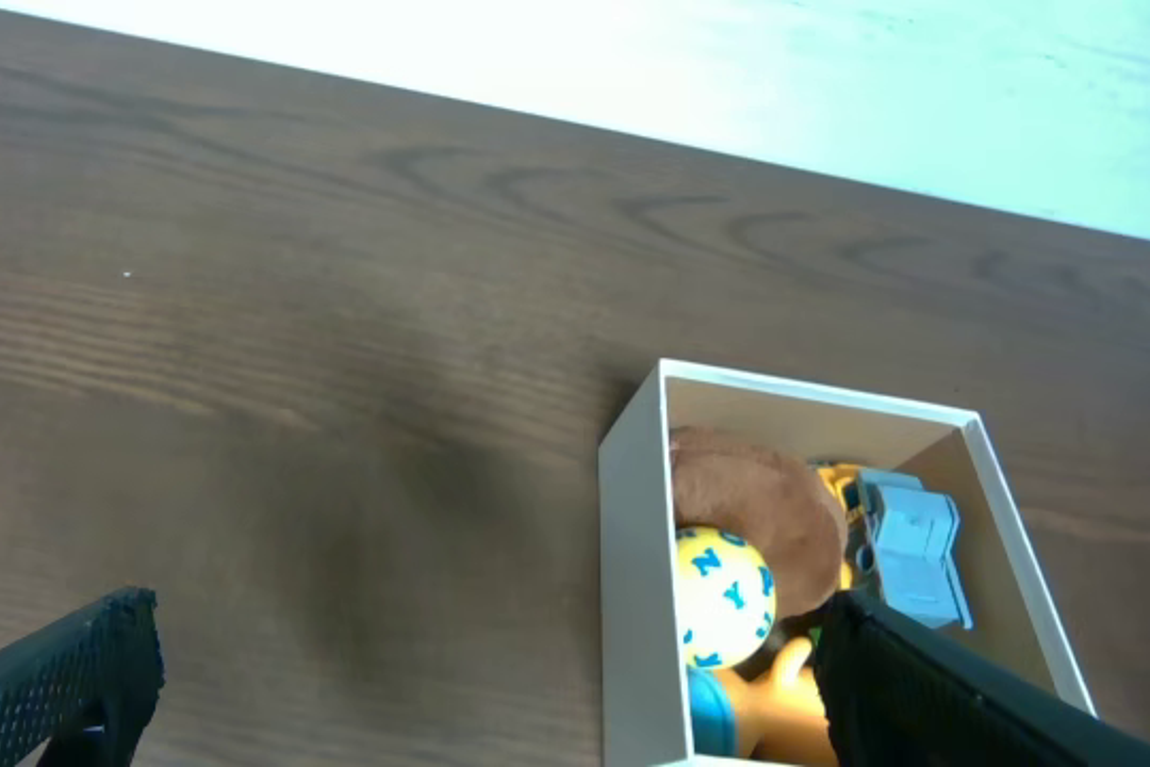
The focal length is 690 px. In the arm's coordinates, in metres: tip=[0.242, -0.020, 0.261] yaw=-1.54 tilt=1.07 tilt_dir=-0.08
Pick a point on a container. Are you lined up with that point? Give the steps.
Container: at (639, 621)
Spot straight below the gripper: below the image
Error right in the image ~ 0.118 m
Error up in the image ~ 0.066 m
Image right, in the arm's axes = (cos(yaw), sin(yaw)) = (cos(-1.54), sin(-1.54)) = (0.031, -1.000)
Image up, in the arm's axes = (-sin(yaw), cos(yaw)) = (1.000, 0.031)
Move = error right * image right + error up * image up = 0.118 * (0.031, -1.000) + 0.066 * (1.000, 0.031) = (0.070, -0.116) m
New position = tip + move = (0.242, -0.020) + (0.070, -0.116) = (0.312, -0.136) m
Distance to move = sqrt(0.070**2 + (-0.116)**2) = 0.135 m
Lined up (within 0.02 m)? 0.135 >= 0.02, so no
